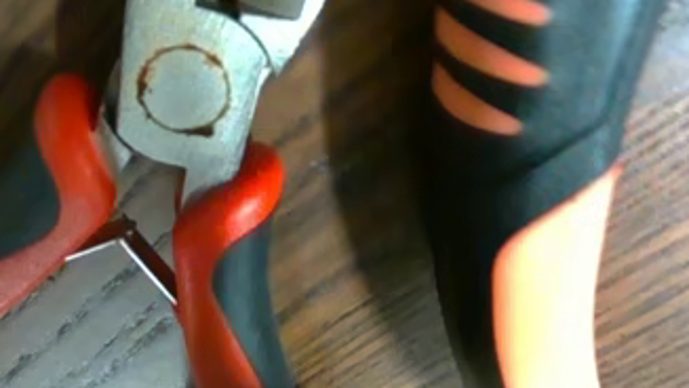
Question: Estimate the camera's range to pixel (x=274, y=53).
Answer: Looks like 2.5 inches.

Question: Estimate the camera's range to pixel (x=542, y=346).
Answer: Looks like 2.6 inches.

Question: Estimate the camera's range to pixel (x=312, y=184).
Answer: Looks like 3.0 inches.

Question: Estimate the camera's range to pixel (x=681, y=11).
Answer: Looks like 2.7 inches.

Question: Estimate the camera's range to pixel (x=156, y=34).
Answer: Looks like 2.4 inches.

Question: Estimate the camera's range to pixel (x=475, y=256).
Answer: Looks like 2.5 inches.

